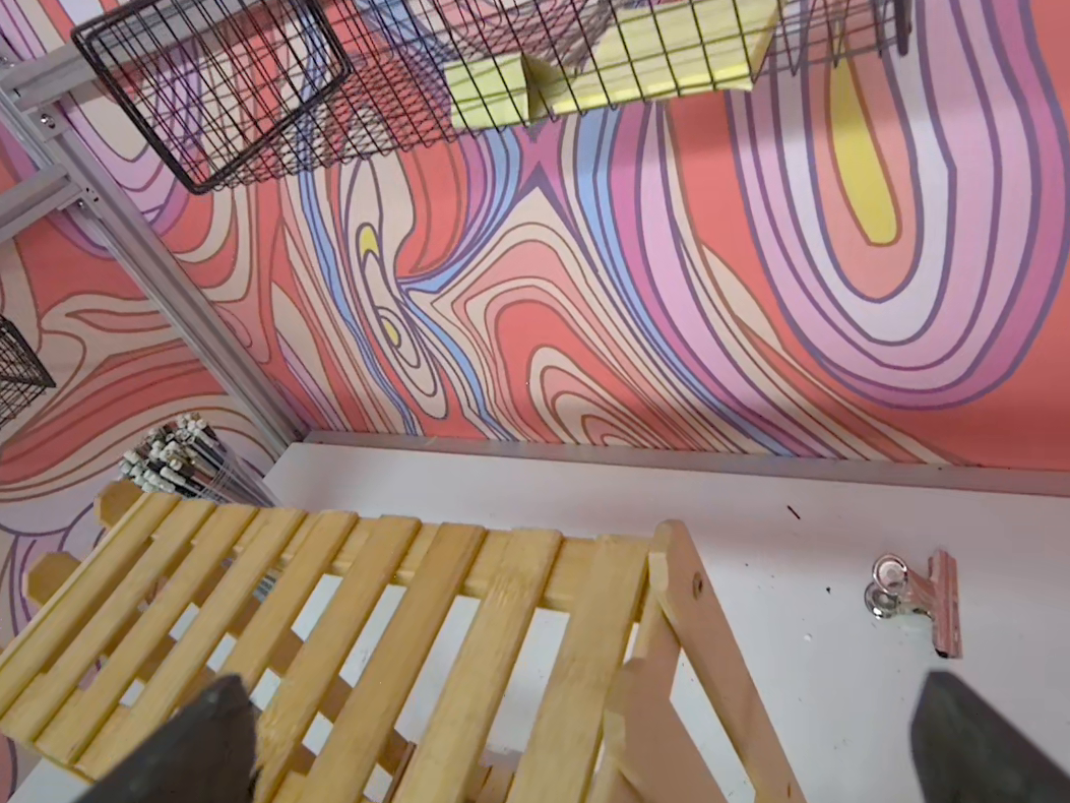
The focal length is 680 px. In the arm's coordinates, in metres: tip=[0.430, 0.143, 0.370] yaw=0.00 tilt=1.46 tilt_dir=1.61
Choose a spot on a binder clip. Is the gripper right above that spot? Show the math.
Binder clip: pixel (918, 594)
Going straight down, the gripper lands: below the image
Offset right in the image: about 0.105 m
Offset up in the image: about 0.229 m
Image right, in the arm's axes = (cos(yaw), sin(yaw)) = (cos(0.00), sin(0.00)) = (1.000, 0.000)
Image up, in the arm's axes = (-sin(yaw), cos(yaw)) = (0.000, 1.000)
Move = offset right * image right + offset up * image up = 0.105 * (1.000, 0.000) + 0.229 * (0.000, 1.000) = (0.105, 0.229) m
Target = tip + move = (0.430, 0.143) + (0.105, 0.229) = (0.535, 0.372) m
Length of the move = sqrt(0.105^2 + 0.229^2) = 0.252 m
Lined up (within 0.02 m)? 0.252 >= 0.02, so no
